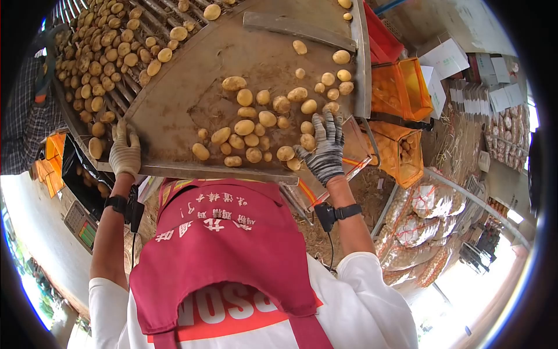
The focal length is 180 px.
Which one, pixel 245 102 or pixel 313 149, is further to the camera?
pixel 313 149

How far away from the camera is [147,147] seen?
1.219ft

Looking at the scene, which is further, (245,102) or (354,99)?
(354,99)

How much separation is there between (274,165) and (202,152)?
7.25 inches

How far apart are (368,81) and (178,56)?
48.4cm

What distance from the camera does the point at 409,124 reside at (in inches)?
50.74

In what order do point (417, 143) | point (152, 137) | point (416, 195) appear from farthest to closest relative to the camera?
point (416, 195)
point (417, 143)
point (152, 137)

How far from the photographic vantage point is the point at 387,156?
2.552ft

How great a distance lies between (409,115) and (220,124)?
0.818 metres

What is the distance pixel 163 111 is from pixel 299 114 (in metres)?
0.344

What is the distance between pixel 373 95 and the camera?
868 mm

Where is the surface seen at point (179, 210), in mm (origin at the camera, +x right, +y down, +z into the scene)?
(-158, 64, 272)

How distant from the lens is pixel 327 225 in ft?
1.286

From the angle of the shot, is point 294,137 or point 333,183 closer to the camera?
point 333,183

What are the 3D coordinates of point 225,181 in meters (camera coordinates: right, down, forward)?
(-0.086, 0.016, 0.327)

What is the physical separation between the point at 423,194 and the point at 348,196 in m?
1.125

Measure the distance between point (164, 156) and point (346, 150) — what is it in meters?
1.148

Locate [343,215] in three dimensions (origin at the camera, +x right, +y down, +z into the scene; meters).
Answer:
(0.160, 0.094, 0.366)

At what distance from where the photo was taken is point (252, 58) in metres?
0.361

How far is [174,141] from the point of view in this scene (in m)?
0.390

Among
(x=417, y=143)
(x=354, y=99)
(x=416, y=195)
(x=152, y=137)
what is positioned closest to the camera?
(x=152, y=137)

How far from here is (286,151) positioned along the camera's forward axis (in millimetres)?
423

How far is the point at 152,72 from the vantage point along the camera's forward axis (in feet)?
0.957
